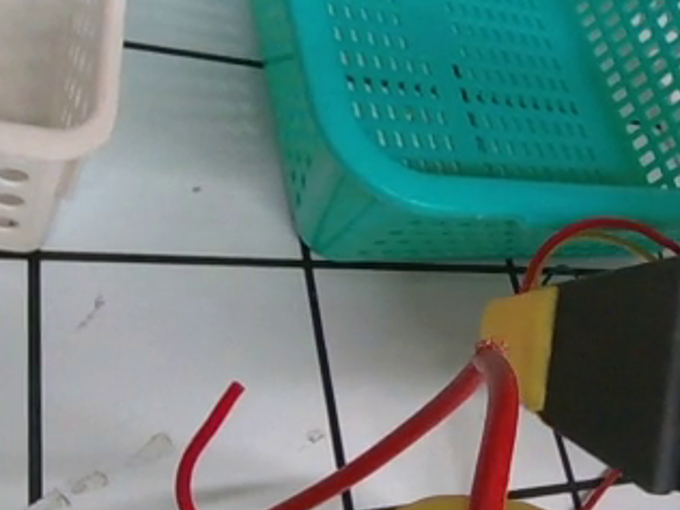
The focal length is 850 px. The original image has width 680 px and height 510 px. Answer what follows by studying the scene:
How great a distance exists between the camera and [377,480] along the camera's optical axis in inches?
12.25

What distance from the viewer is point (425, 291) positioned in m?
0.361

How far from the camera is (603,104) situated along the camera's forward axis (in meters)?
0.459

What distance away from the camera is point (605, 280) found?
204 millimetres

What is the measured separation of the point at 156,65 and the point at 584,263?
0.215m

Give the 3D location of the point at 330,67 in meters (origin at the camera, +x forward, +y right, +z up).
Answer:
(0.252, -0.002, 0.055)

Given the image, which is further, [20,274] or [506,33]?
[506,33]

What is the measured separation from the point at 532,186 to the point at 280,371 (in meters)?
0.117

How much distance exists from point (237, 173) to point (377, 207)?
91mm

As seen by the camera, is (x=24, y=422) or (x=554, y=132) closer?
(x=24, y=422)

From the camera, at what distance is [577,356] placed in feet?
0.686

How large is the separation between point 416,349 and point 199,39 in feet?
0.540

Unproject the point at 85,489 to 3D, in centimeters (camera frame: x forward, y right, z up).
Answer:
(27.5, -7.7, -7.2)

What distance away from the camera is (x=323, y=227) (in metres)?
0.326

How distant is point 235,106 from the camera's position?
0.369 meters

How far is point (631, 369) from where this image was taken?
0.199 meters

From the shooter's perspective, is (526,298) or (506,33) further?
(506,33)

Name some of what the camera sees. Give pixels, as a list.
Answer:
- red cable (493, 399)
